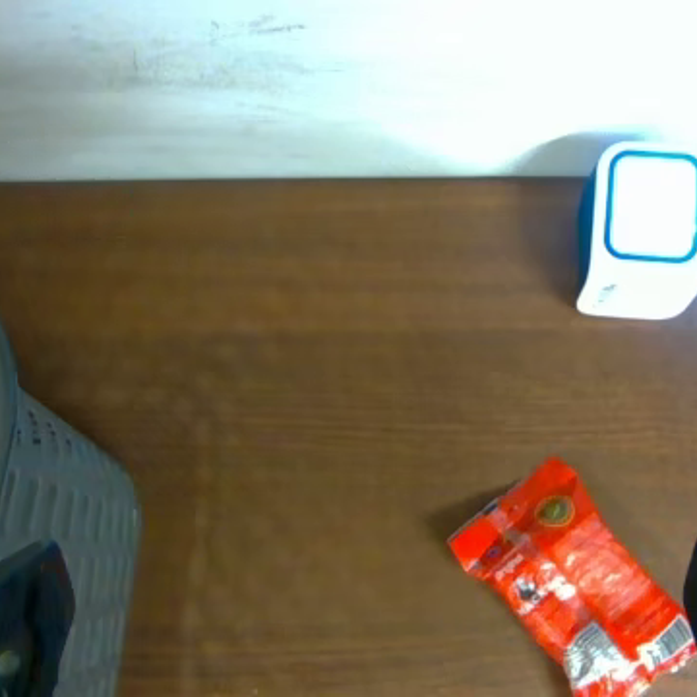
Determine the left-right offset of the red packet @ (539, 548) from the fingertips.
Just about 4 inches right.
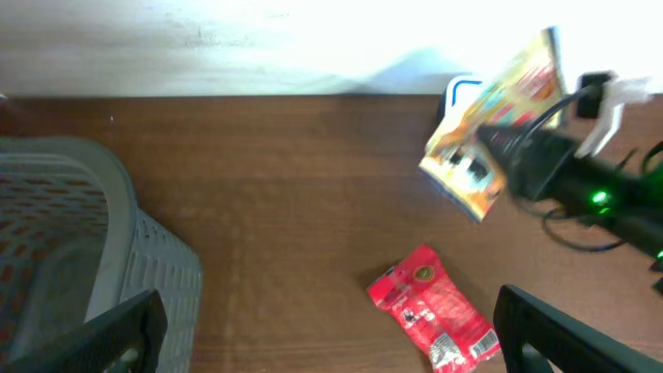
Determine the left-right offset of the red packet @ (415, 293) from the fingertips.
Just about 4 inches right.
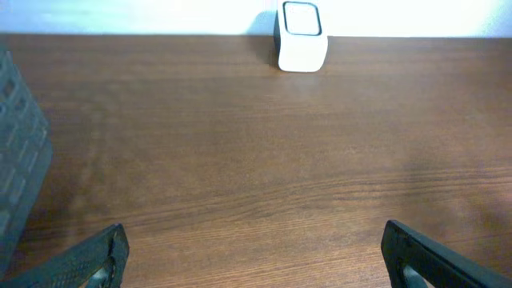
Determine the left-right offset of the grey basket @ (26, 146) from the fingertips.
Just about 10 inches left.
